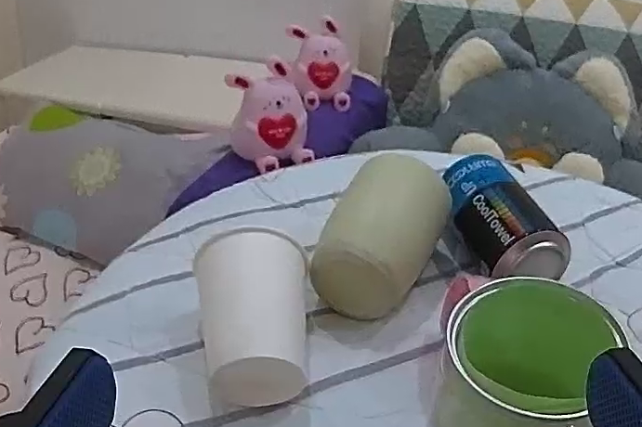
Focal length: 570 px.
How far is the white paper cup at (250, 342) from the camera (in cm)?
32.8
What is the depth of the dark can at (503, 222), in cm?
40.4
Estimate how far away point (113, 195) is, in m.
1.053
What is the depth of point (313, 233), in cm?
45.1
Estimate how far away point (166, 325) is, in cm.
35.2
